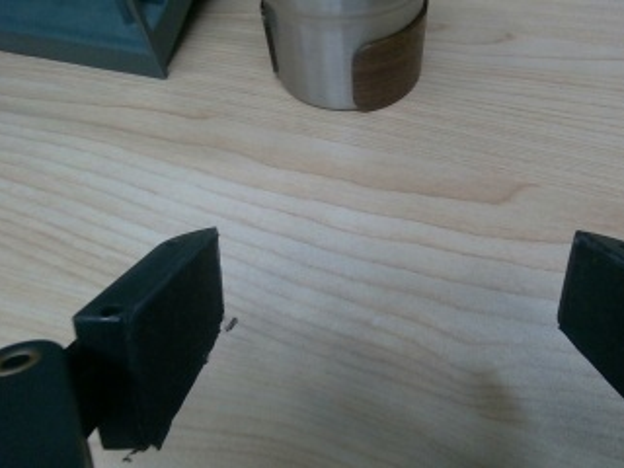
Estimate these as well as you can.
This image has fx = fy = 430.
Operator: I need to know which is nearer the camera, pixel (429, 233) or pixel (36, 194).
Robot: Pretty sure it's pixel (429, 233).
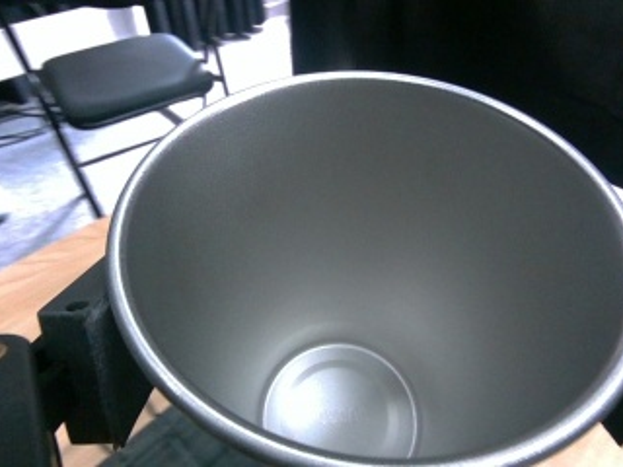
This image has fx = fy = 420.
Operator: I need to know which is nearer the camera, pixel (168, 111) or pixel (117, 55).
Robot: Pretty sure it's pixel (117, 55).
